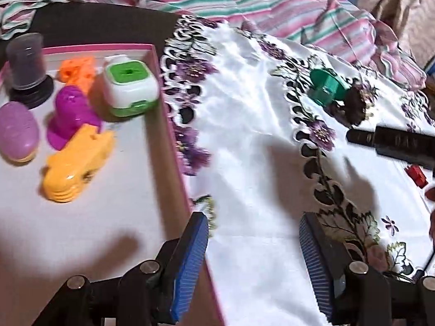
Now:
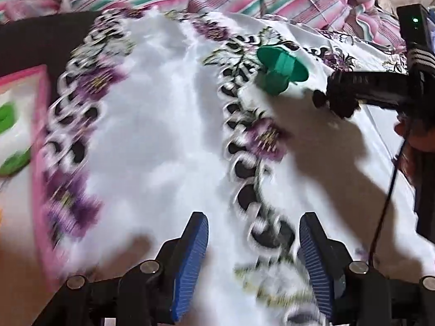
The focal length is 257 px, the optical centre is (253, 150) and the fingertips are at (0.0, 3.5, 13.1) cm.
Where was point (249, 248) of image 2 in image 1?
[314, 201]
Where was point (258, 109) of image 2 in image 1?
[313, 113]
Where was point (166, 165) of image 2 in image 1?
[255, 137]
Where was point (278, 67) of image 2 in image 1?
[326, 86]
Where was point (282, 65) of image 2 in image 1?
[329, 85]
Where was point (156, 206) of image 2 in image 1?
[251, 163]
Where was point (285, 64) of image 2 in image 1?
[331, 85]
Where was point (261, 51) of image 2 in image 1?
[314, 73]
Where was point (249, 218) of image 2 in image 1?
[313, 180]
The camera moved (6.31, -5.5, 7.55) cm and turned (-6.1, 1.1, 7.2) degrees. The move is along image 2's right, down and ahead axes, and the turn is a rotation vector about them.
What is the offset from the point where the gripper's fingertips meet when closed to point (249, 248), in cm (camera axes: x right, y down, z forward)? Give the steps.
In image 1: (314, 201)
Lens distortion: small
Corrected for the turn = (314, 201) rotated by (6.1, -1.1, -7.2) degrees = (312, 165)
Disparity in y = 165 − 248 = -83 px
Pixels from centre = 165 − 150 = 15 px
Depth = (focal length × move down − pixels from centre × move ahead) ÷ disparity = (257 × (-5.5) − 15 × 7.55) ÷ (-83) = (-1413.5 − 113.25) ÷ (-83) = -1526.75 ÷ (-83) = 18.4 cm
Right of the camera ≈ -0.3 cm
Down from the camera ≈ 7.4 cm
From the fingertips = (right, down, depth) − fingertips = (-0.3, 7.4, 18.4) − (0.0, 3.5, 13.1) = (-0.3, 3.9, 5.3) cm
Is that point where the fingertips would close? no
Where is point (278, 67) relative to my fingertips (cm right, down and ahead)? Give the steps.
In image 1: (326, 86)
Lens distortion: too large to triangulate
Depth ≈ 28.3 cm
Right of the camera ≈ 2.9 cm
Down from the camera ≈ -9.6 cm
From the fingertips = (right, down, depth) − fingertips = (2.9, -9.6, 28.3) − (0.0, 3.5, 13.1) = (2.9, -13.1, 15.2) cm
Is that point where the fingertips would close? no
